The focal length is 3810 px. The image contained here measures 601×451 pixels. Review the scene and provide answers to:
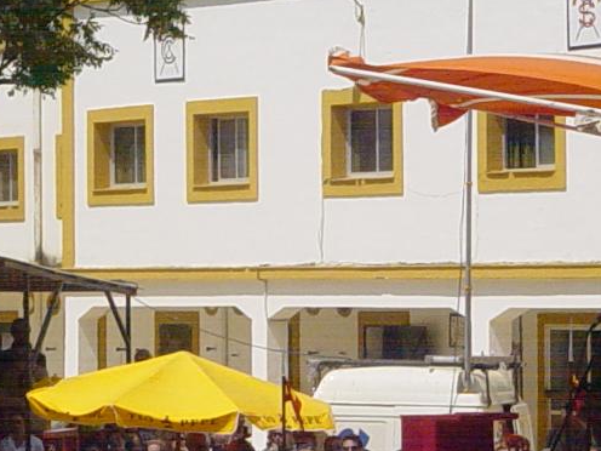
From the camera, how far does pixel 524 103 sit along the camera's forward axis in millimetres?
3864

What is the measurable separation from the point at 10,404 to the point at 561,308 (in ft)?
14.7

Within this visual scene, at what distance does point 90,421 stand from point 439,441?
397 centimetres

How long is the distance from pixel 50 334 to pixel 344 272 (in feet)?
5.92

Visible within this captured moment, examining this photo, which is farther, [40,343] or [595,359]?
[40,343]

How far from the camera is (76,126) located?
1445cm

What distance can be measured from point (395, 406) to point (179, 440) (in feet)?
12.0

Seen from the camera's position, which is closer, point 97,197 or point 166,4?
point 166,4

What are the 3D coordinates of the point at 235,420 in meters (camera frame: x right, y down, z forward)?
(-0.13, 0.38, 7.40)

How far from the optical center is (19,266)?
7.85m

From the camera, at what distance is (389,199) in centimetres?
1303

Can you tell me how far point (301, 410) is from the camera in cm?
792

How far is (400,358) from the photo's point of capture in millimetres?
13497

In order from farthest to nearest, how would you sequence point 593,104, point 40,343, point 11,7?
point 11,7, point 40,343, point 593,104

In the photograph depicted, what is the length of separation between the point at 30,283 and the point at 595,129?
478 centimetres

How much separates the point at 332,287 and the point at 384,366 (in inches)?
87.6

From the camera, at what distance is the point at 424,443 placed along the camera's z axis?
11.7 ft

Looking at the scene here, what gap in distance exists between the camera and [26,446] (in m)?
7.47

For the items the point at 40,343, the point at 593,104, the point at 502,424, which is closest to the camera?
the point at 593,104

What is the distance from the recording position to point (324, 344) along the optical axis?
46.9 ft

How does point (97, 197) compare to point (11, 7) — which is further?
point (97, 197)

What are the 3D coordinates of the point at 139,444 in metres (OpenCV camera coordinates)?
(-0.36, 0.49, 8.56)

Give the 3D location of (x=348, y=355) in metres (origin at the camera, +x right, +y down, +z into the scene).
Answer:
(0.17, 0.48, 13.93)
